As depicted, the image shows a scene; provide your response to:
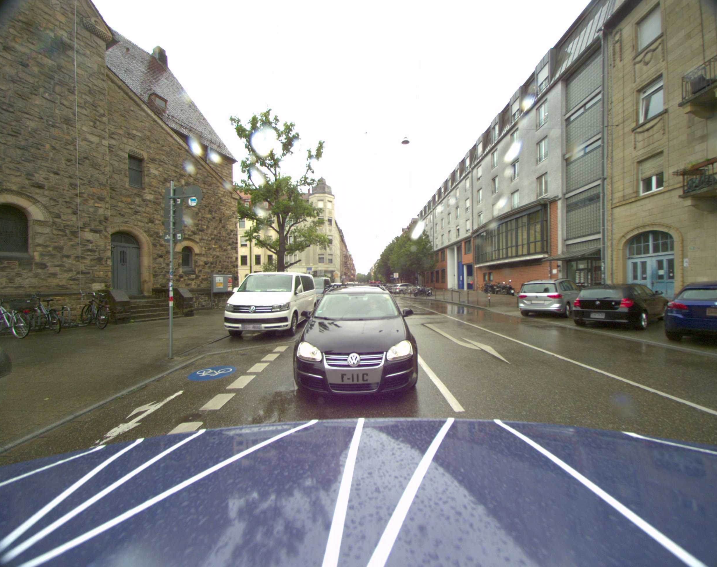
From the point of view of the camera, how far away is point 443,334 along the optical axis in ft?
27.7

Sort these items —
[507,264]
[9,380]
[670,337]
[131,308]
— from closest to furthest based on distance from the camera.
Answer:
[9,380]
[670,337]
[131,308]
[507,264]

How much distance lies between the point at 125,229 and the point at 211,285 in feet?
14.1

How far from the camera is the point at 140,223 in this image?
1182cm

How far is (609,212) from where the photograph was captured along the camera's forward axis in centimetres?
1492

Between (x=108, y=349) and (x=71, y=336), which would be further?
(x=71, y=336)

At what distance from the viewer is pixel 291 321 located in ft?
24.4

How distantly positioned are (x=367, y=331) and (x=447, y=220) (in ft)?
142

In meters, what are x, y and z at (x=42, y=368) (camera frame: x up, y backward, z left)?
(-1.66, -5.24, 6.17)

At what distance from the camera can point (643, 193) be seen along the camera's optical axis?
1337 centimetres

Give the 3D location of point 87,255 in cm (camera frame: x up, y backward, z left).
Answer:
(97, -943, 948)

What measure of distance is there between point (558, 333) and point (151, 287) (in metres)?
17.7

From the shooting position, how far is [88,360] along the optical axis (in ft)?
18.9

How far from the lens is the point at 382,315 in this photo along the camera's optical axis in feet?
20.3

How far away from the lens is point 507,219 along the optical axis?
23579 millimetres

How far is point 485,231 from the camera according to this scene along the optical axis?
2808 cm

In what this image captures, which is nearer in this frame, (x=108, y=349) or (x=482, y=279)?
(x=108, y=349)

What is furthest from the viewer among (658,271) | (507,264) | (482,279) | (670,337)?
(482,279)

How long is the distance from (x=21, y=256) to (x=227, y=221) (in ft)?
27.5

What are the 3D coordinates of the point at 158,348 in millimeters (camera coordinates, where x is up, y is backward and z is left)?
(-1637, -6670, 5002)

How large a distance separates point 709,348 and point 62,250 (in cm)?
1857

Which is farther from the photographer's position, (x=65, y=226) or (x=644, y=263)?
(x=644, y=263)

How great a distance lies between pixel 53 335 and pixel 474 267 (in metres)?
34.6
